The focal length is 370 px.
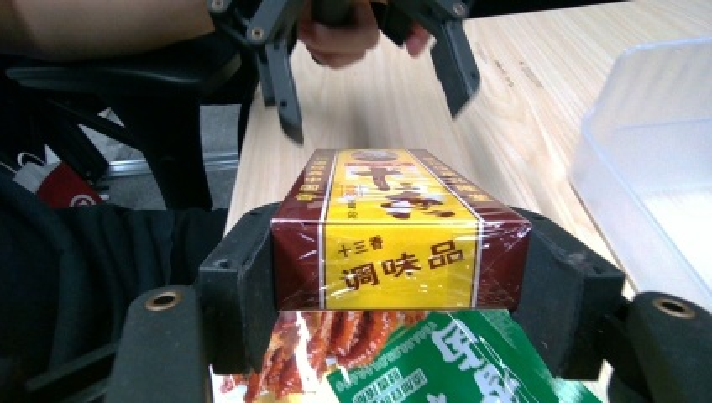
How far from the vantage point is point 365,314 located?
0.673 feet

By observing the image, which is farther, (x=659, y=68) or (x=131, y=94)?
(x=131, y=94)

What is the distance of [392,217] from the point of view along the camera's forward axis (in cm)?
7.7

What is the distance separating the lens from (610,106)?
0.788ft

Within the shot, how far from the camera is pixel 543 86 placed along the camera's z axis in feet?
1.168

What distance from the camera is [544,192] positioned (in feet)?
0.884

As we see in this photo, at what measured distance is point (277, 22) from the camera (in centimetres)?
16.2

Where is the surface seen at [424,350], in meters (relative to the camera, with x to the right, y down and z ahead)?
(0.036, 0.078, 0.190)

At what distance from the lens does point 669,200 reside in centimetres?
25.4

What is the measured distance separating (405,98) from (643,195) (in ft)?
0.696

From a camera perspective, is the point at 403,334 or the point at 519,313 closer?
the point at 519,313

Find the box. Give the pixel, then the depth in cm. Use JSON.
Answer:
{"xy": [400, 244], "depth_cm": 7.3}

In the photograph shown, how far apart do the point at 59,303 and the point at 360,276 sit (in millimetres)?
262

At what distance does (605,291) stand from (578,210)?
0.728 feet

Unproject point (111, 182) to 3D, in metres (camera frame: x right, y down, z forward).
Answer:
(-0.865, -0.068, 1.286)

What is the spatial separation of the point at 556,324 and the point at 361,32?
205 millimetres

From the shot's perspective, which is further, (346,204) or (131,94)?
(131,94)

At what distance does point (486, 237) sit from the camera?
0.074m
